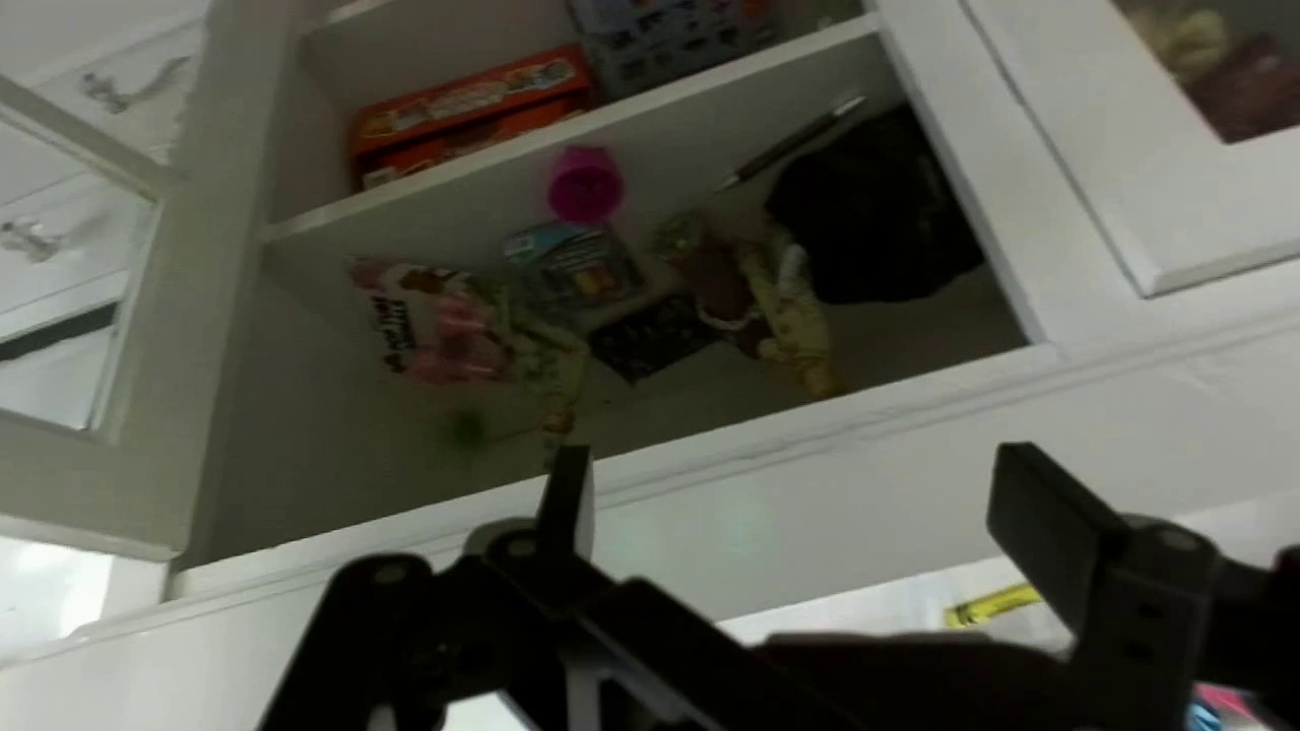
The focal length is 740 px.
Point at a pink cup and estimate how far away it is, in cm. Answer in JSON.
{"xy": [586, 185], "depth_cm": 56.9}
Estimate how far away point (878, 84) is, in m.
0.55
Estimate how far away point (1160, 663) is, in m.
0.08
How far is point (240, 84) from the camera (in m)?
0.69
